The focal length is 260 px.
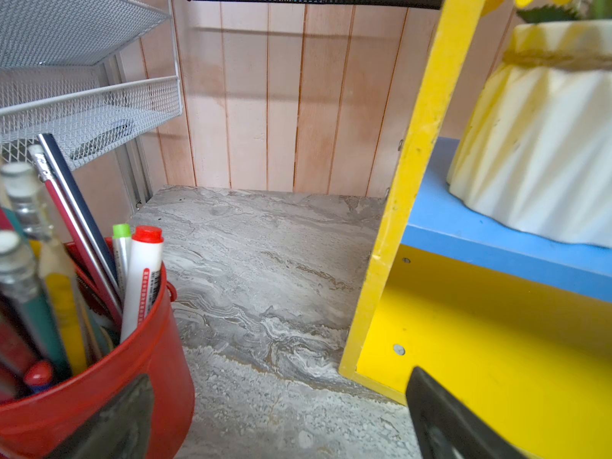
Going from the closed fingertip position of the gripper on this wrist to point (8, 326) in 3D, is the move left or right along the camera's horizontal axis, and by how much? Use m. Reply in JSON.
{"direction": "left", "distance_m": 0.070}

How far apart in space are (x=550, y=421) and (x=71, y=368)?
0.973 feet

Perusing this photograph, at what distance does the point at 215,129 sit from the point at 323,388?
39.5 cm

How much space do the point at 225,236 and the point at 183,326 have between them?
0.472 ft

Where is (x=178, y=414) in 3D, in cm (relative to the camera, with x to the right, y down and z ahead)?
(-8.1, 10.9, 15.3)

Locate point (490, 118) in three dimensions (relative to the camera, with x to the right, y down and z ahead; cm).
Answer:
(9.1, -5.2, 14.0)

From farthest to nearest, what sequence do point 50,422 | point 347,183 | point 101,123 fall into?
point 347,183
point 101,123
point 50,422

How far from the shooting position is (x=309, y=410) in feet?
0.626

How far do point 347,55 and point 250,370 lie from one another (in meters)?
0.407

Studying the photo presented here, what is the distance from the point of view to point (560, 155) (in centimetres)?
12.3

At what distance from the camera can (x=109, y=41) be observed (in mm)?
279

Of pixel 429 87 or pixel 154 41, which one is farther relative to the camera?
pixel 154 41

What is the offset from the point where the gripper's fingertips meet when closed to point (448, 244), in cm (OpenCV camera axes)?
(7.9, -4.5, 4.1)

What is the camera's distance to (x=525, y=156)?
13.1 cm

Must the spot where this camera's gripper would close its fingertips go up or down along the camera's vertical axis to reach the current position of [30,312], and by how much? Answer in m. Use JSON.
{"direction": "up", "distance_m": 0.030}

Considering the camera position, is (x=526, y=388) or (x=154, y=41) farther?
(x=154, y=41)

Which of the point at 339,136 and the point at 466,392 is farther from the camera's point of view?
the point at 339,136

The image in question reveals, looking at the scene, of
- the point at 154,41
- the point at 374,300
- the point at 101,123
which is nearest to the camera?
the point at 374,300

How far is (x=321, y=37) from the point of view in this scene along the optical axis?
37.6 cm

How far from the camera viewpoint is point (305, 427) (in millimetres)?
182

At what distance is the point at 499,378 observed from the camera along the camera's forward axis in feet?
0.728

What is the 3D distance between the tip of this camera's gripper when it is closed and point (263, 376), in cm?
13.0

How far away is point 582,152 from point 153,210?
0.453 m

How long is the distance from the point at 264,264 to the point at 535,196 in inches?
9.81

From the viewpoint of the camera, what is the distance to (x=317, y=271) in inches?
12.43

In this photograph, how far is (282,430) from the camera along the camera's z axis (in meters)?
0.178

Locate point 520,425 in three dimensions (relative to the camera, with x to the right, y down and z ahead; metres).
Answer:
(0.150, 0.130, 0.195)
